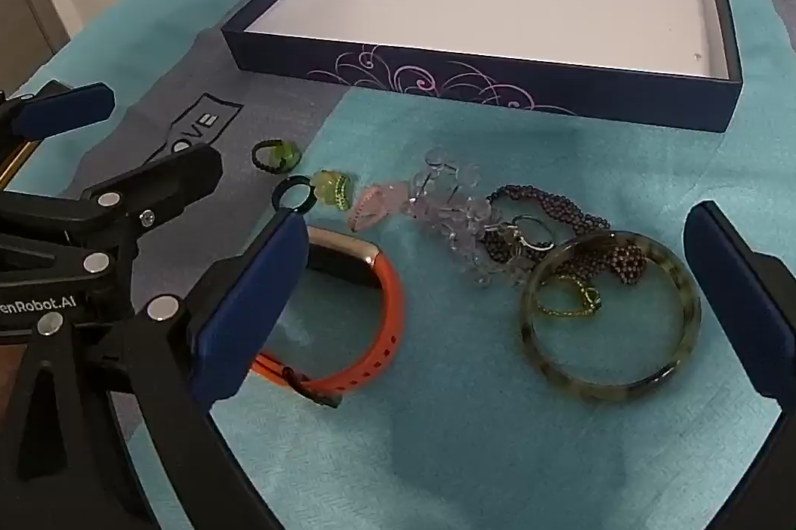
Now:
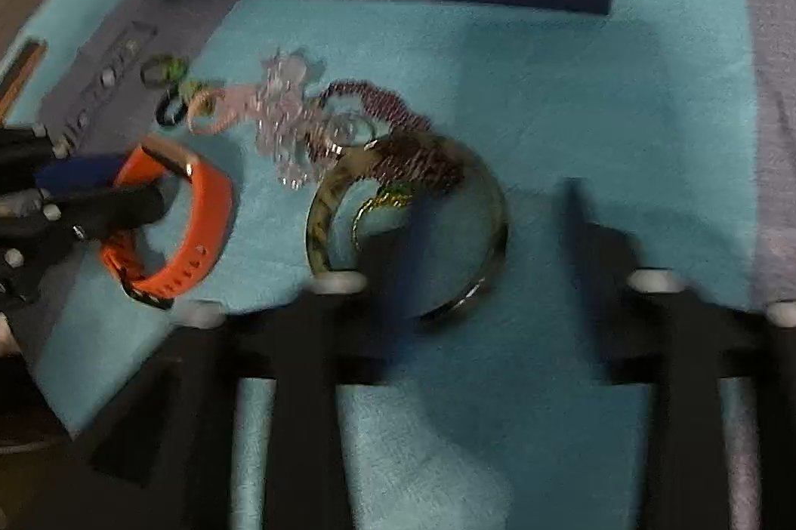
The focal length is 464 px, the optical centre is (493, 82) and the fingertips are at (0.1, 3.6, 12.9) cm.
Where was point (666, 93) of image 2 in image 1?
[774, 195]
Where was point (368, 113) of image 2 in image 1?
[546, 215]
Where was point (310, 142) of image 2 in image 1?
[498, 241]
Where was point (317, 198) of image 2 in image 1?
[527, 292]
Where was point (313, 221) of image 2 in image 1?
[524, 312]
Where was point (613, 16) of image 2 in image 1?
[725, 135]
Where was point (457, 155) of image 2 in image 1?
[648, 251]
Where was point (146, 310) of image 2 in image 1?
[311, 410]
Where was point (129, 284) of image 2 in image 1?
[299, 384]
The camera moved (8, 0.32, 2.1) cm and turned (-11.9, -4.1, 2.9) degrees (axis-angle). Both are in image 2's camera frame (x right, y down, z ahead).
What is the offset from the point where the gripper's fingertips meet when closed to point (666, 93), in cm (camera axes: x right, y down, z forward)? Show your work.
Same point in image 1: (774, 195)
Lens distortion: too large to triangulate
Depth: about 14.7 cm
Right of the camera: about 5.8 cm
Down from the camera: about 0.4 cm
From the fingertips = (right, down, depth) - fingertips = (5.8, 0.4, 14.7) - (0.1, 3.6, 12.9) = (5.7, -3.2, 1.8) cm
Between the fingers? no
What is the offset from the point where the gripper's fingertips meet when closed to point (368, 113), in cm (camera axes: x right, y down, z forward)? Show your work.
Same point in image 1: (546, 215)
Lens distortion: small
With the camera's turn undone = (546, 215) rotated by (11.9, 4.1, -2.9) degrees = (582, 113)
Parallax in x = 582 - 368 = 214 px
Pixels from centre = 582 - 493 = 89 px
Depth = (focal length * move right - pixels from centre * move ahead) / parallax = (464 * 8 - 89 * 2.1) / 214 = (3712 - 186.9) / 214 = 3525.1 / 214 = 16.5 cm
Right of the camera: about -4.6 cm
Down from the camera: about 1.1 cm
From the fingertips = (right, down, depth) - fingertips = (-4.6, 1.1, 16.5) - (0.1, 3.6, 12.9) = (-4.7, -2.5, 3.6) cm
Between the fingers? no
